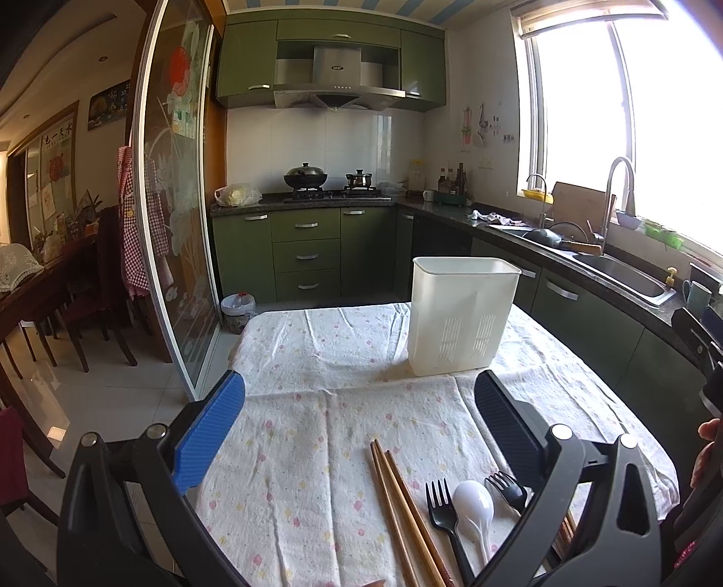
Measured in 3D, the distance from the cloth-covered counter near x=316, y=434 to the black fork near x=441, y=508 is 16.0 cm.
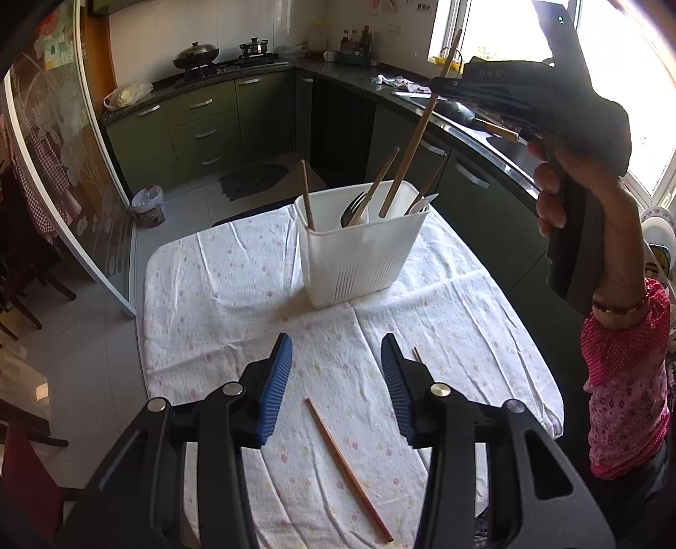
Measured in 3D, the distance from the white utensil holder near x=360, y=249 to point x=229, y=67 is 181.8 cm.
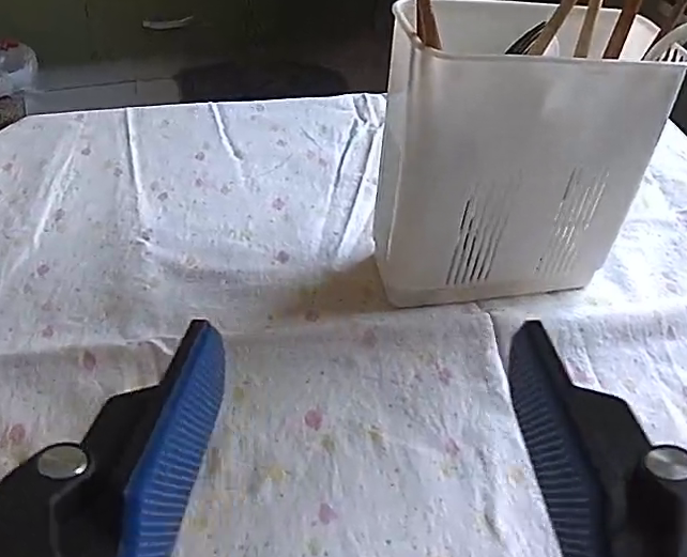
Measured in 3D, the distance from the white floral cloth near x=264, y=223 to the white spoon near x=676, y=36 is 26.7 cm.
